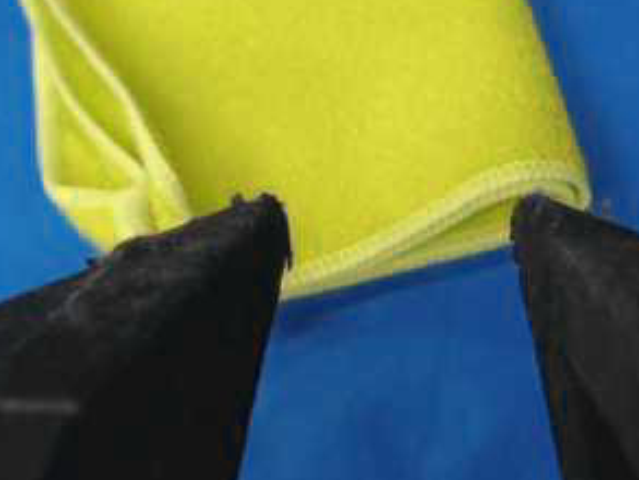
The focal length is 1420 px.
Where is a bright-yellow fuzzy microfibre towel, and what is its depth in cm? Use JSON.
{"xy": [308, 31], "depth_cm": 40.9}
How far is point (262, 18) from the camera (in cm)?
41.3
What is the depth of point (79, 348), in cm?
9.8
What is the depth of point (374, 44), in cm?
40.2
